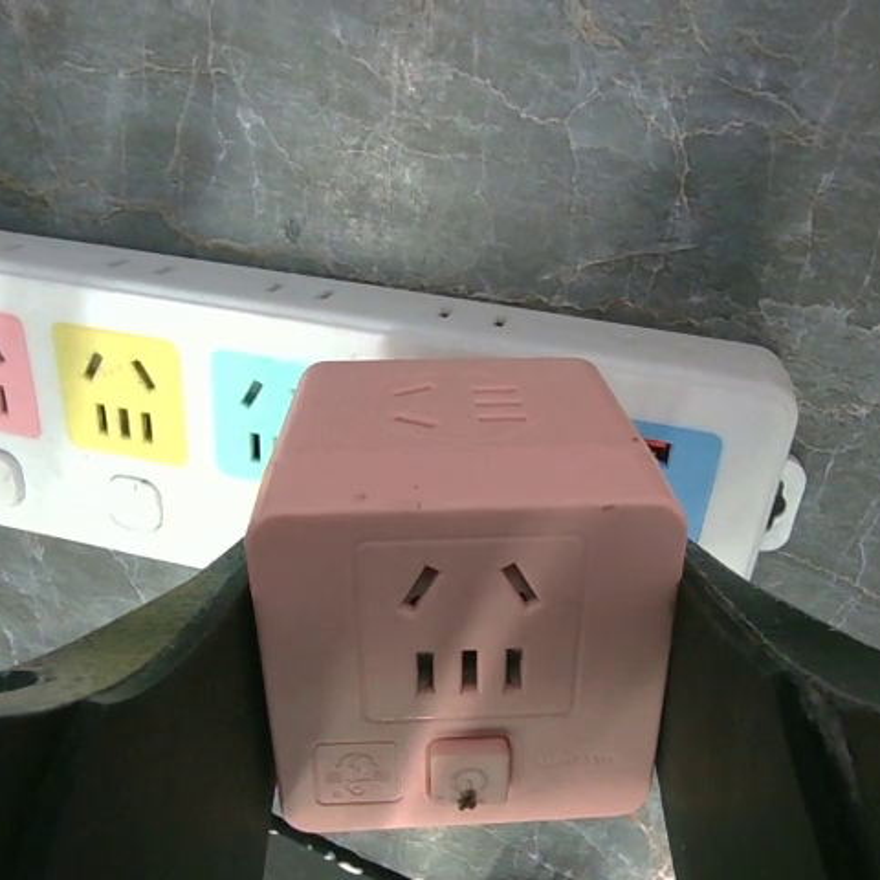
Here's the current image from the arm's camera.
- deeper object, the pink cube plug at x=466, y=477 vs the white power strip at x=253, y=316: the white power strip
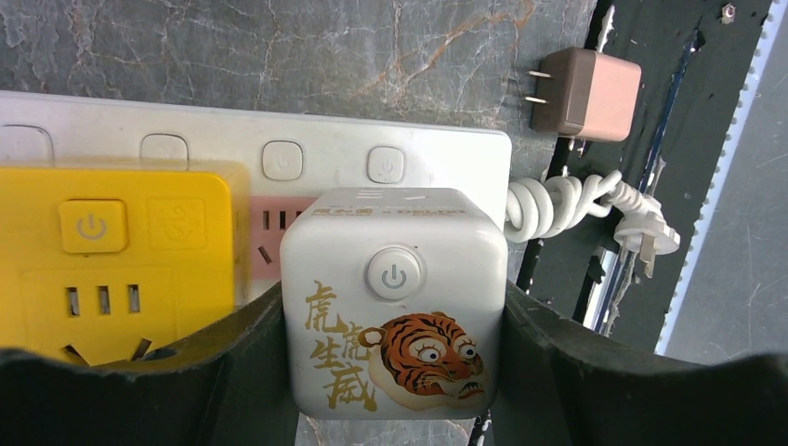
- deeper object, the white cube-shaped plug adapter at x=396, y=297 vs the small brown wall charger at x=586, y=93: the small brown wall charger
